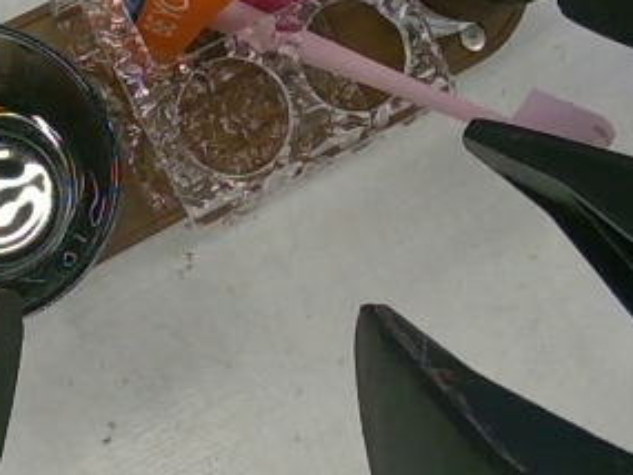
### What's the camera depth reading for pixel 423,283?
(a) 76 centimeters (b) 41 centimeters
(b) 41 centimeters

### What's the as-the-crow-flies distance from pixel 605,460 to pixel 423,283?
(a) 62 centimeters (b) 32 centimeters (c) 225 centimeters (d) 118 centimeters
(b) 32 centimeters

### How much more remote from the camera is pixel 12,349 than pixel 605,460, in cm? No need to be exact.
6 centimeters

